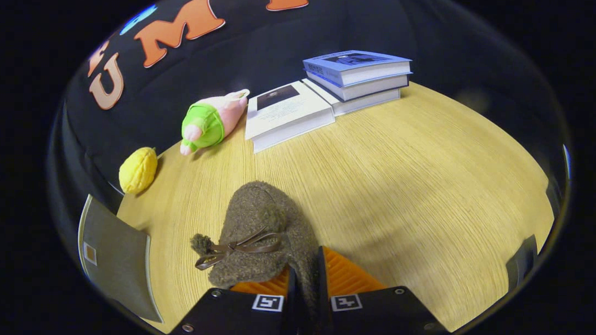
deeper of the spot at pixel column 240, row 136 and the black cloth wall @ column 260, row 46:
The black cloth wall @ column 260, row 46.
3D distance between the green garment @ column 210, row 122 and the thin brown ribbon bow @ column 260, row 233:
32 centimeters.
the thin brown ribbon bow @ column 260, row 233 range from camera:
12 centimeters.
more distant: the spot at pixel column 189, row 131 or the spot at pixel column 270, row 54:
The spot at pixel column 270, row 54.
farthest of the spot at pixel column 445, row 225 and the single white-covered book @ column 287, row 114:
The single white-covered book @ column 287, row 114.
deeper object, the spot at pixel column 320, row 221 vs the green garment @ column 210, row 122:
The green garment @ column 210, row 122.
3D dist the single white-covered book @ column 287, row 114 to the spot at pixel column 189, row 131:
20 centimeters.
